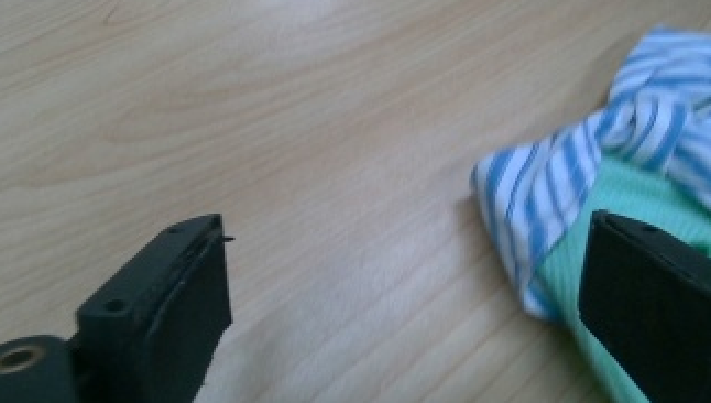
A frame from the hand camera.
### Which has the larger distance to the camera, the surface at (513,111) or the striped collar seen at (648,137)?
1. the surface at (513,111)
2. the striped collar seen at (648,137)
1

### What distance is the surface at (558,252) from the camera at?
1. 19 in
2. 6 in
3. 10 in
2

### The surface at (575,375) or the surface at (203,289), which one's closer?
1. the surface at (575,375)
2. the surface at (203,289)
2

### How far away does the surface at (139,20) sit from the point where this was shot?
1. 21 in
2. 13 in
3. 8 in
3

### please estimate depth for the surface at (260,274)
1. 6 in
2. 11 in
1

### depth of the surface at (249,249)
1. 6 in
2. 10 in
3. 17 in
1

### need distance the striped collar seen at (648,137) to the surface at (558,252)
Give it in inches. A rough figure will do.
2 in

